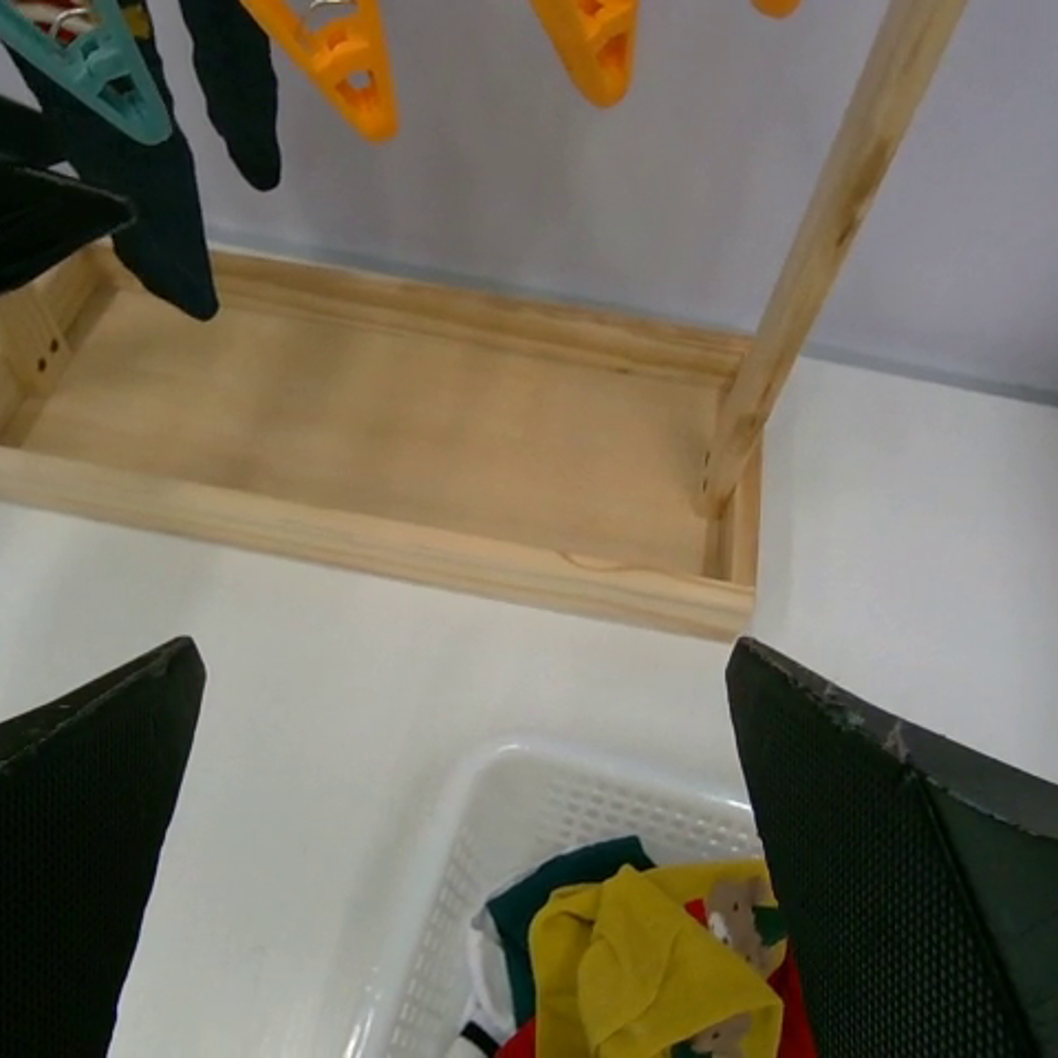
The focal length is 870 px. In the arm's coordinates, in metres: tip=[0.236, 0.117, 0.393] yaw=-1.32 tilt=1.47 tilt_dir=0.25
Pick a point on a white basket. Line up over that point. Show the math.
White basket: at (530, 799)
Going straight down, the gripper lands at: (451, 956)
Offset right in the image ≈ 0.041 m
Offset up in the image ≈ 0.074 m
Image right, in the arm's axes = (cos(yaw), sin(yaw)) = (cos(-1.32), sin(-1.32)) = (0.248, -0.969)
Image up, in the arm's axes = (-sin(yaw), cos(yaw)) = (0.969, 0.248)
Move = offset right × image right + offset up × image up = 0.041 × (0.248, -0.969) + 0.074 × (0.969, 0.248) = (0.082, -0.021) m
Goal = tip + move = (0.236, 0.117) + (0.082, -0.021) = (0.318, 0.096) m
Length of the move = √(0.082² + (-0.021)²) = 0.085 m
Lined up before moving (within 0.02 m)? 0.085 ≥ 0.02, so no
